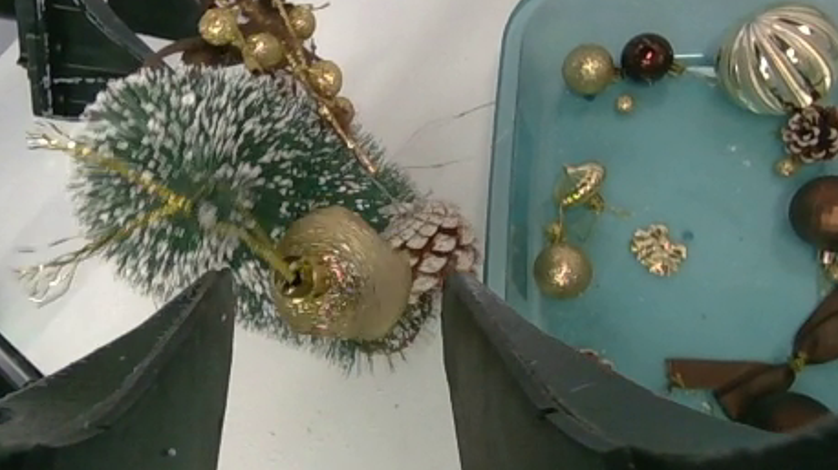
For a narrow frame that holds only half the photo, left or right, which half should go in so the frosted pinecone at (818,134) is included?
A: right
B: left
A

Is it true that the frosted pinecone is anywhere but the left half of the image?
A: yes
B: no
A

